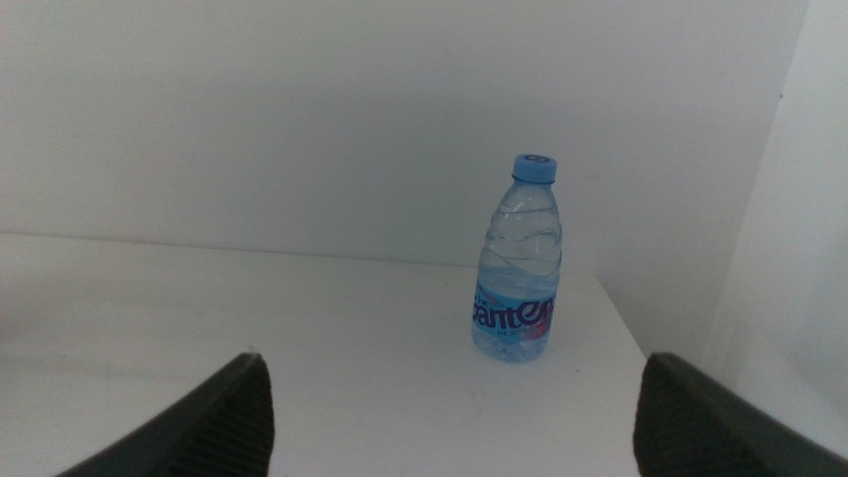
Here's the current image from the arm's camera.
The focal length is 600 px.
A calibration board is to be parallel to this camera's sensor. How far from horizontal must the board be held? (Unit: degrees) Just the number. 67
